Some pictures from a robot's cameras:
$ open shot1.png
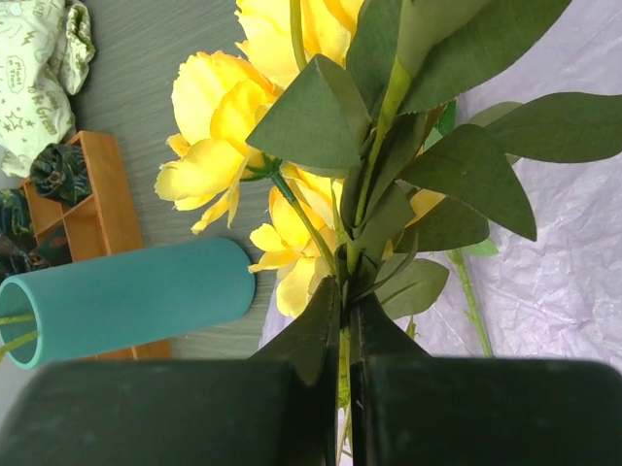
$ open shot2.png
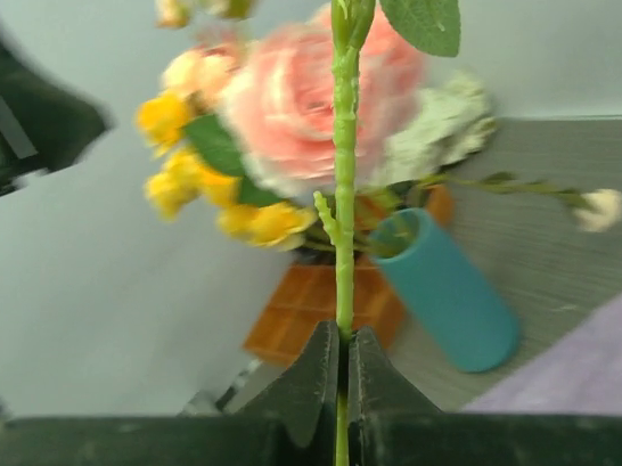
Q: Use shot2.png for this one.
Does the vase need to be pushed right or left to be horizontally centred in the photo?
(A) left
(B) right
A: (A) left
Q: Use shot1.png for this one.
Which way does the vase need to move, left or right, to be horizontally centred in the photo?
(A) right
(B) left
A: (A) right
